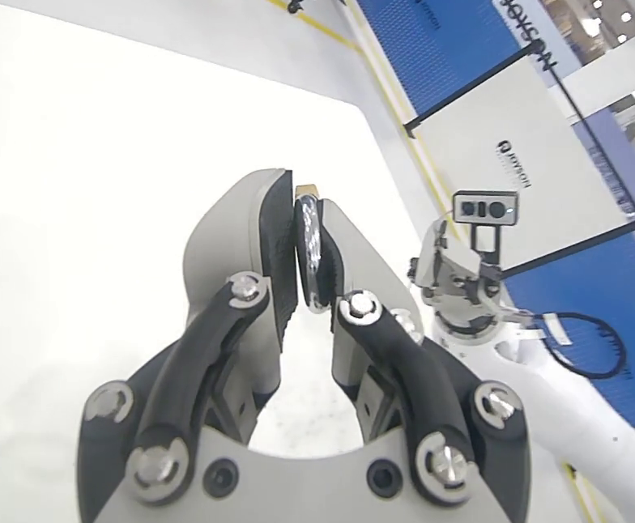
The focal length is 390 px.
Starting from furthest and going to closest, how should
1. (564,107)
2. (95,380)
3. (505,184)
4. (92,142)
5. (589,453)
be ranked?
(505,184) → (564,107) → (589,453) → (92,142) → (95,380)

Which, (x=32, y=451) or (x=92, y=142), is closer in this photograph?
(x=32, y=451)

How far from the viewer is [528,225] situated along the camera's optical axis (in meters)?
2.882

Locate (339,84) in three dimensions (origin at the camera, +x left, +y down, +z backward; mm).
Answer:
(-156, -1217, -2549)

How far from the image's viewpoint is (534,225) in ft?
9.369

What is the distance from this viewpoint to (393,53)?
317.2 centimetres

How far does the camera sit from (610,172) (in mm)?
2528

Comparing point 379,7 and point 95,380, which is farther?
point 379,7

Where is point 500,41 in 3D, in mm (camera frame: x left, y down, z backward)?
(-1374, -1634, -2695)

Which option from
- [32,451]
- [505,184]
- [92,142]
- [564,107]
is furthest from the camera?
[505,184]

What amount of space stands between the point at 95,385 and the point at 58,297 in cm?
6.5

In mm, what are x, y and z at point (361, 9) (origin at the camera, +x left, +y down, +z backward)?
(-404, -2273, -3229)

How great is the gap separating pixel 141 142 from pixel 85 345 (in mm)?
189

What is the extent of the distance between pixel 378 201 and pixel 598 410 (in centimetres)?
42.6

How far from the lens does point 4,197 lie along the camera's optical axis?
9.87 inches

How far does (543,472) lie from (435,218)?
1.859 m

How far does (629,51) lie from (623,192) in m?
2.267

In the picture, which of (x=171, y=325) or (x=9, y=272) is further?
(x=171, y=325)

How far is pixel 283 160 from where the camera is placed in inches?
20.19

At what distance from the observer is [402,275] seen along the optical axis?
2.180ft

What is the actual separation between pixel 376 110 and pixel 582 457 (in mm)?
2826

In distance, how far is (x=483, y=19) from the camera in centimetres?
271.8

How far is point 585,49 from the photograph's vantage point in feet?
14.595
